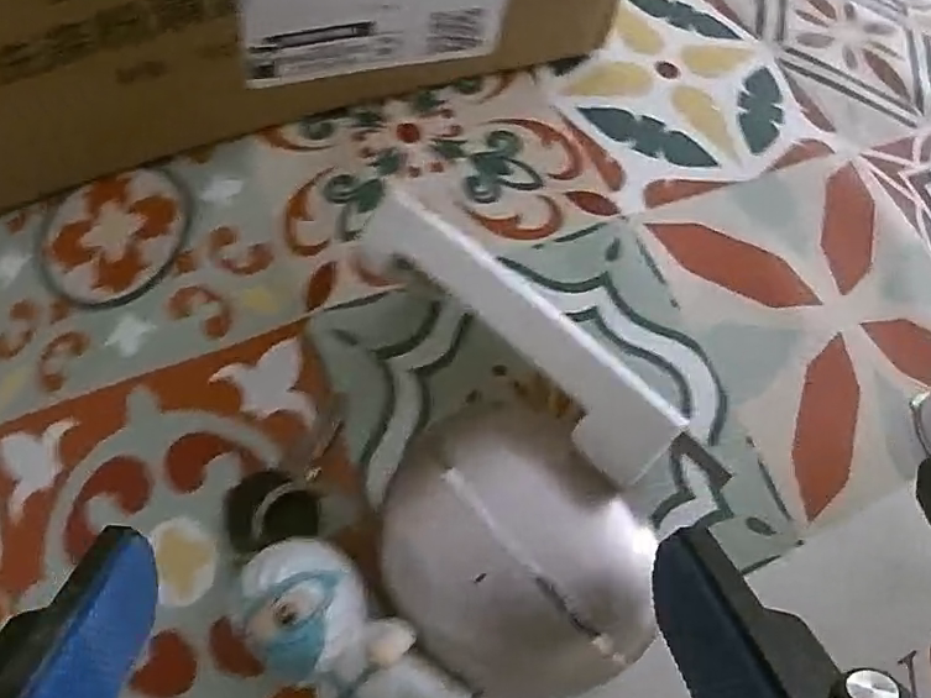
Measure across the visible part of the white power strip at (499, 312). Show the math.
True size ≈ 7.5 cm
Opposite edges: (380, 202), (660, 460)
Apparent size = sqrt((660 - 380)^2 + (460 - 202)^2) = 381 px
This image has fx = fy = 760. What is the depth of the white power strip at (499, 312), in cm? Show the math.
Depth = focal length * true size / apparent size = 760 * 7.5 / 381 = 15.0 cm
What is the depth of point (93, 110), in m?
0.194
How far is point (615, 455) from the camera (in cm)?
13.6
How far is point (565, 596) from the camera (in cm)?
13.3
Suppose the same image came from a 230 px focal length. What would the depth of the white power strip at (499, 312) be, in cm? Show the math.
Depth = focal length * true size / apparent size = 230 * 7.5 / 381 = 4.5 cm
